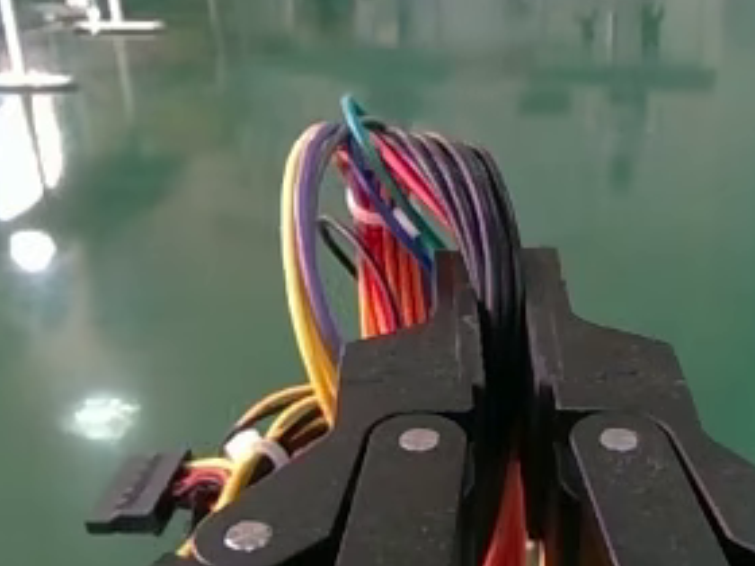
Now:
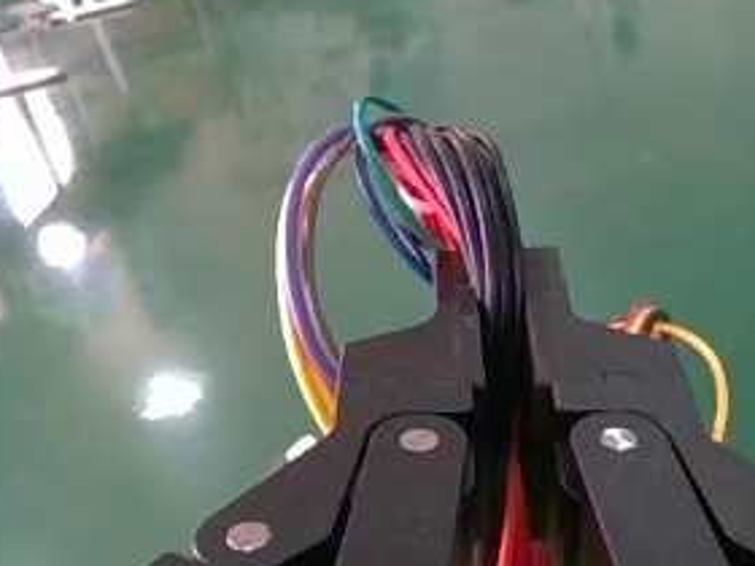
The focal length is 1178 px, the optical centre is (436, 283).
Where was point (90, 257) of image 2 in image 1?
[57, 266]
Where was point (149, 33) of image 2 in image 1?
[167, 61]
